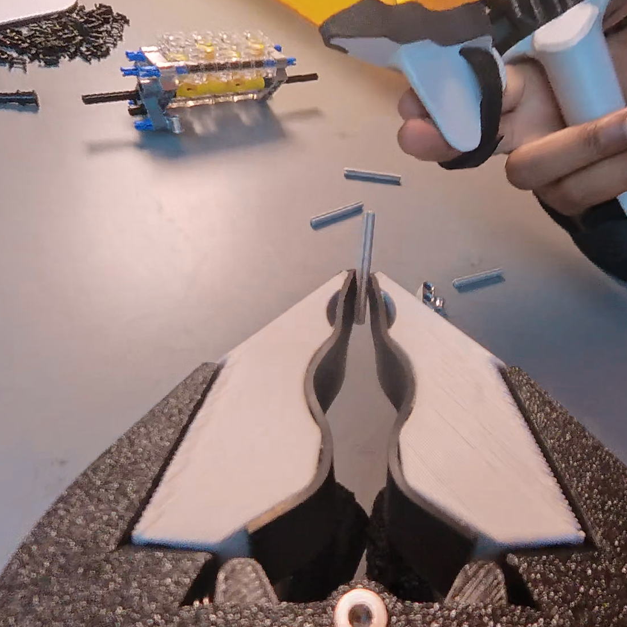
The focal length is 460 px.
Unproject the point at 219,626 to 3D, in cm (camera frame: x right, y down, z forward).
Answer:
(-1.0, 3.5, 5.2)

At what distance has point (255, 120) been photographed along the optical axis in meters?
0.311

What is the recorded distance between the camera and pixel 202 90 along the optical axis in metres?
0.285

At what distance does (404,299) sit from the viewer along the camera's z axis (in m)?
0.117

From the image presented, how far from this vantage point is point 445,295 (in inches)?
10.11

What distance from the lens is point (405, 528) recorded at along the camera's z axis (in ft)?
0.235

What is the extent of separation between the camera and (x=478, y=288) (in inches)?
10.51

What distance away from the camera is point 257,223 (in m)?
0.257

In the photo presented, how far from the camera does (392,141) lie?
337 mm

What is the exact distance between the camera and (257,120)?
312 mm

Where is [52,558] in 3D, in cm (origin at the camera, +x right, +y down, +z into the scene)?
(-3.4, 3.3, 6.6)
